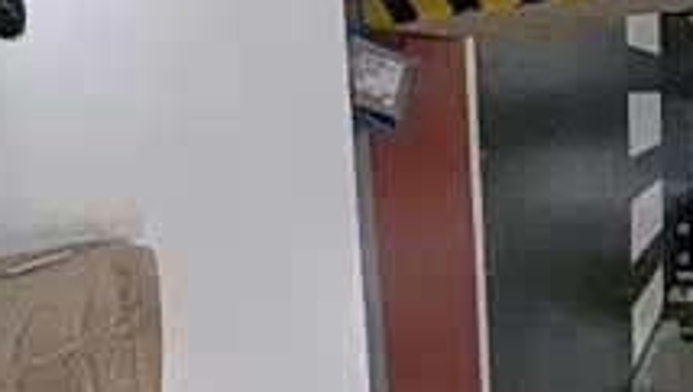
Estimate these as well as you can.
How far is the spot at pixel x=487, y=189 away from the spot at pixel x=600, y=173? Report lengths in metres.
~2.353 metres
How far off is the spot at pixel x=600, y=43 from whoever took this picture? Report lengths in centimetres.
Depth: 517.4 centimetres.
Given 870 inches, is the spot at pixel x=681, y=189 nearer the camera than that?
Yes
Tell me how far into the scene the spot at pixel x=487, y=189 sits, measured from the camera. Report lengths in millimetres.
It's about 3165 millimetres away.
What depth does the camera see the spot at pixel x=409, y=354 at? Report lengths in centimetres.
It's about 253.3 centimetres away.
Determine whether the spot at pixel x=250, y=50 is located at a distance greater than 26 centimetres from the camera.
Yes
